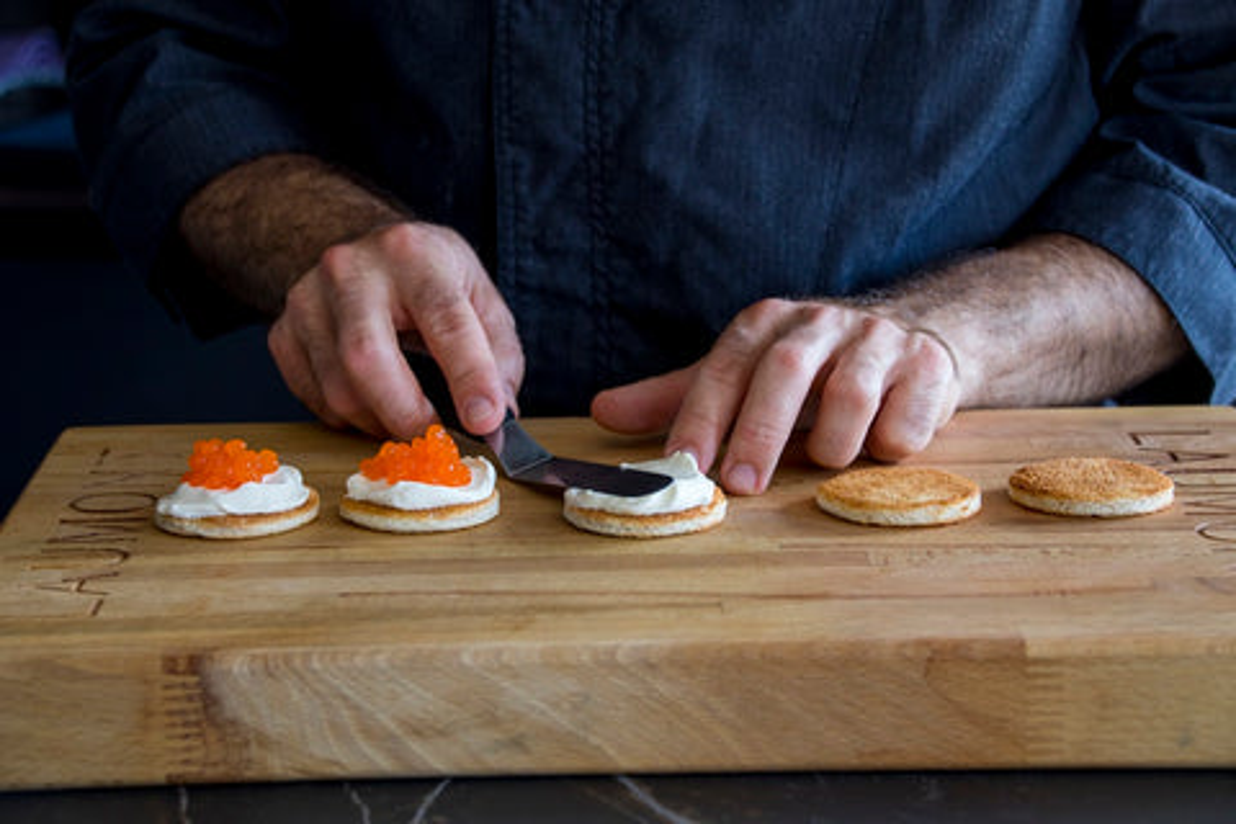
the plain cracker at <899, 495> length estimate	51 millimetres.
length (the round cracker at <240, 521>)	48 millimetres.
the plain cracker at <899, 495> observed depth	654 millimetres.
